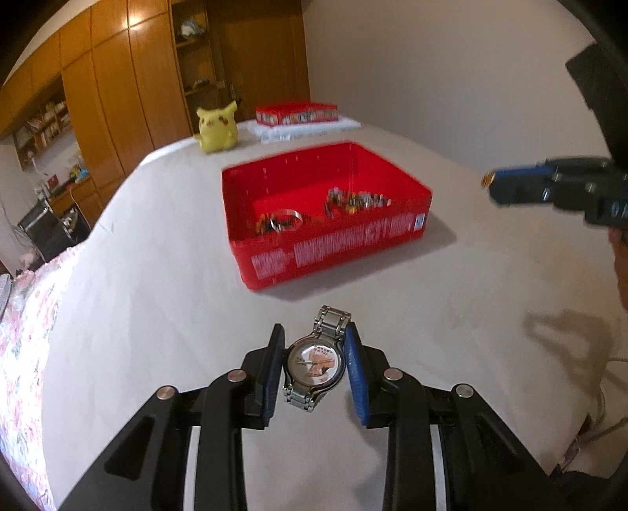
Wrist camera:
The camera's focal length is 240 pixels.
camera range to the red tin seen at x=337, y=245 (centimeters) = 26.0
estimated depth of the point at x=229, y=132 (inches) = 24.2
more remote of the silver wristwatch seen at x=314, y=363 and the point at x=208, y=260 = point at x=208, y=260
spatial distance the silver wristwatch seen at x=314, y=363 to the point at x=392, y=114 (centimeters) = 167.7
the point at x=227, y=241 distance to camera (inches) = 12.9
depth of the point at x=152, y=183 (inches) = 21.8
